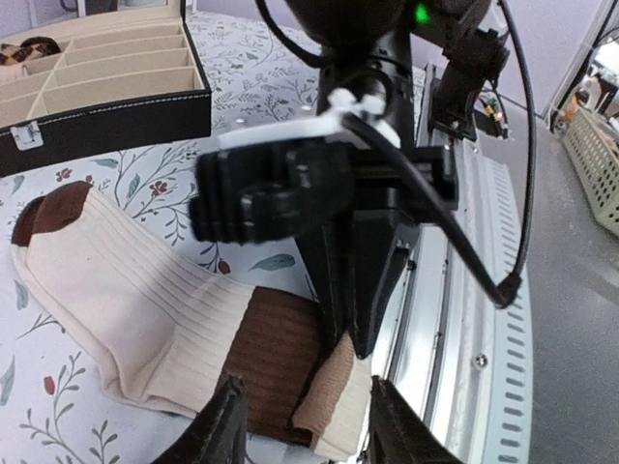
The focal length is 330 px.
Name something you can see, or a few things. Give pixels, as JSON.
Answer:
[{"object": "broad brown band", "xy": [276, 358]}]

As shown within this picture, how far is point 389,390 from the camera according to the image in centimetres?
8.1

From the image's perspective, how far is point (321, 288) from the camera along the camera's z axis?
16.0 centimetres

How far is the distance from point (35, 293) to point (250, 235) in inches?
7.14

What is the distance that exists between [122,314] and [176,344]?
38mm

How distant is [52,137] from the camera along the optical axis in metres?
0.216

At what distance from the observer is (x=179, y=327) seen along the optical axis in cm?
16.4

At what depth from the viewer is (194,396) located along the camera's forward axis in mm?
142

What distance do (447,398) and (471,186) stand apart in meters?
0.228

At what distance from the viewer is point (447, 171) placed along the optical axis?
132 millimetres

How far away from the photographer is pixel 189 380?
0.480ft

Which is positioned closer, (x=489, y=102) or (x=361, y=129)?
(x=361, y=129)

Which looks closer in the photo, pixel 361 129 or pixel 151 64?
pixel 361 129

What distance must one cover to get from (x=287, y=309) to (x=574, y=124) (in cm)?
64.7

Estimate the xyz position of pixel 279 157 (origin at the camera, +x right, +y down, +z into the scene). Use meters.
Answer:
(-0.006, -0.016, 0.074)

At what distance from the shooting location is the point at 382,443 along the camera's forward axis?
0.076 metres

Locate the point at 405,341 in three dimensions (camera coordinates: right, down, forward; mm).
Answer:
(62, 72, 193)

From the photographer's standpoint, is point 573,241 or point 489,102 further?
point 489,102
